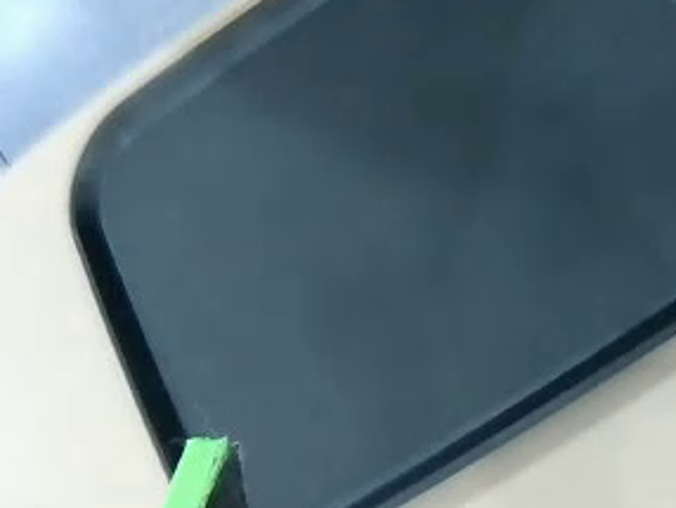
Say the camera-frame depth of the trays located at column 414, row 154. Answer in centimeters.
about 41 centimeters

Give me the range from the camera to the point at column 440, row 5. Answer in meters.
about 0.42 meters

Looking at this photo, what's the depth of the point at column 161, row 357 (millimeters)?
about 432 millimeters

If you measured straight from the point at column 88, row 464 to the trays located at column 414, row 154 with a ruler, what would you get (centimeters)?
about 24 centimeters

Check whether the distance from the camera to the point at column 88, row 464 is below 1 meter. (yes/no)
yes

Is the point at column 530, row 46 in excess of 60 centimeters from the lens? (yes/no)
no

